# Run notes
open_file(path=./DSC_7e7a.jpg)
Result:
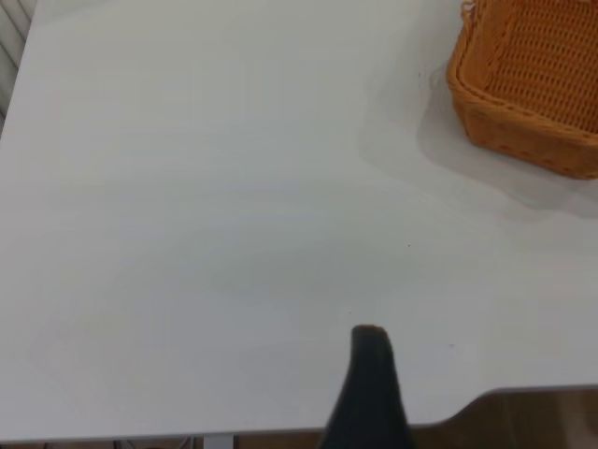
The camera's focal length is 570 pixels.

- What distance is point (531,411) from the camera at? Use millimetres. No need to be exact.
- 1156 millimetres.
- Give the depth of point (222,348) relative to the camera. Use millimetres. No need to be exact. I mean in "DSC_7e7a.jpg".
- 483 millimetres.
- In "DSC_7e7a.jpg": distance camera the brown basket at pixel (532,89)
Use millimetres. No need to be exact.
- 595 millimetres.
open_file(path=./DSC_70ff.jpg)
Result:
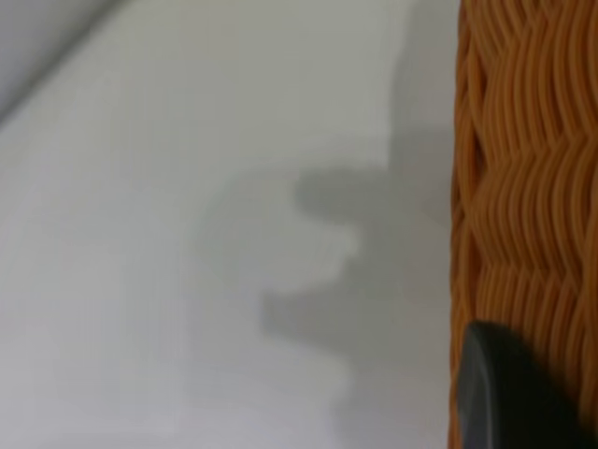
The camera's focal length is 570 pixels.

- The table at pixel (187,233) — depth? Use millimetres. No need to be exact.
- 344 millimetres.
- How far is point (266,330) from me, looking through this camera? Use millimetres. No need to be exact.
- 340 millimetres.
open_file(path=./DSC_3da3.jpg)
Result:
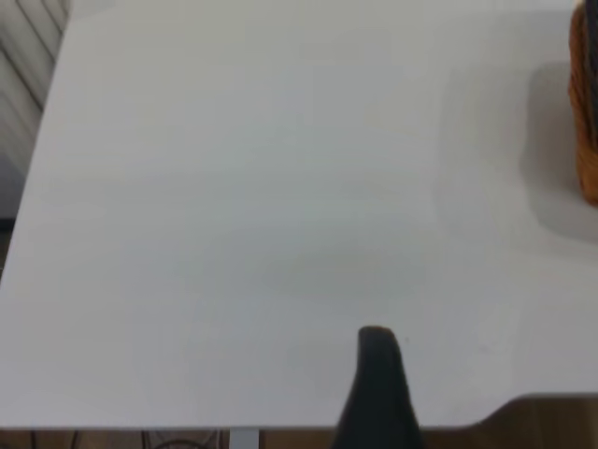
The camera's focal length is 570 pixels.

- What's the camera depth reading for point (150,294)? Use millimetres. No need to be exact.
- 510 millimetres.
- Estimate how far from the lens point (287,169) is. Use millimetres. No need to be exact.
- 565 millimetres.
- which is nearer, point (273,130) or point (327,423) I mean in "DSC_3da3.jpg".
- Point (327,423).
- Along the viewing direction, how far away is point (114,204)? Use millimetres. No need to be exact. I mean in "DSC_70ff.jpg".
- 350 millimetres.
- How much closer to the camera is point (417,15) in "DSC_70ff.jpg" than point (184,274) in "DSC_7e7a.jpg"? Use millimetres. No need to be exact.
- 191 millimetres.
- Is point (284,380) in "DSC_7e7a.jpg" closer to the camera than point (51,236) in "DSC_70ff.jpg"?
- No.
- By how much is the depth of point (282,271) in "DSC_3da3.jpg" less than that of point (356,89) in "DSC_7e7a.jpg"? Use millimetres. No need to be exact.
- 96 millimetres.
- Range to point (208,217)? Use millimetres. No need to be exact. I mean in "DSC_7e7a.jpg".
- 541 millimetres.
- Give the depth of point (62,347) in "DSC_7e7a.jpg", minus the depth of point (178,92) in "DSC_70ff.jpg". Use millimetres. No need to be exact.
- 142 millimetres.
